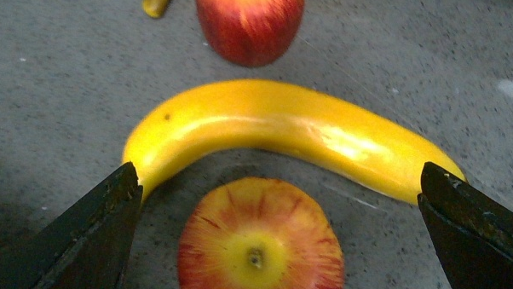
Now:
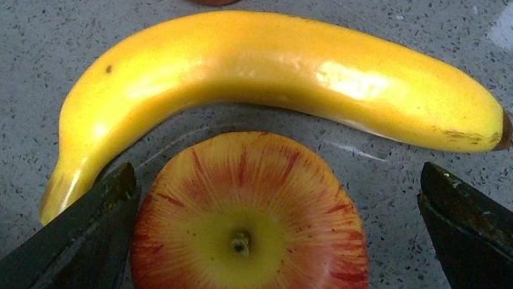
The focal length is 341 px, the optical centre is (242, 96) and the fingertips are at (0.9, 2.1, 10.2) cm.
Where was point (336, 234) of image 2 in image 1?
[321, 259]
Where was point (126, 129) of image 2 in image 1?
[174, 162]
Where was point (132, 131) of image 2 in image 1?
[178, 164]
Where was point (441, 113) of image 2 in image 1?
[416, 177]
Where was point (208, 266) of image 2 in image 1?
[232, 271]
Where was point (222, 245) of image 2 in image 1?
[243, 258]
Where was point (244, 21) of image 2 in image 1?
[273, 90]
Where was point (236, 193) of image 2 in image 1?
[255, 223]
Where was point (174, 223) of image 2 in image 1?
[211, 239]
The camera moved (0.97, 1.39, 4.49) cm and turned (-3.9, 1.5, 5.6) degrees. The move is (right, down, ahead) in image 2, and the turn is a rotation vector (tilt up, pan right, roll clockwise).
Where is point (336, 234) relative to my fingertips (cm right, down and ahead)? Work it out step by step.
Match in image 1: (321, 259)
Lens distortion: small, but there's too little parallax to triangulate reliably
Depth by eye: about 8.6 cm
Right of the camera = (x - centre x) * depth / focal length = (336 - 242) * 8.6 / 341 = 2.4 cm
Down from the camera = (y - centre y) * depth / focal length = (234 - 96) * 8.6 / 341 = 3.5 cm
From the fingertips = (right, down, depth) - fingertips = (2.4, 3.5, 8.6) - (0.9, 2.1, 10.2) = (1.5, 1.4, -1.6) cm
Would the fingertips close on that exact spot? yes
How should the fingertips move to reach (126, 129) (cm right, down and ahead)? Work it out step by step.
Match in image 1: (174, 162)
Lens distortion: small
Without the rotation = (174, 162) rotated by (3.9, -1.5, -5.6) degrees = (171, 145)
Parallax in x = 171 - 126 = 45 px
Pixels from centre = 171 - 242 = -71 px
Depth = (focal length * move right - pixels from centre * move ahead) / parallax = (341 * 0.97 - (-71) * 4.49) / 45 = (330.77 - (-318.79)) / 45 = 649.56 / 45 = 14.4 cm
Right of the camera = (x - centre x) * depth / focal length = (126 - 242) * 14.4 / 341 = -4.9 cm
Down from the camera = (y - centre y) * depth / focal length = (129 - 96) * 14.4 / 341 = 1.4 cm
From the fingertips = (right, down, depth) - fingertips = (-4.9, 1.4, 14.4) - (0.9, 2.1, 10.2) = (-5.8, -0.7, 4.2) cm
Would the fingertips close on that exact spot? no
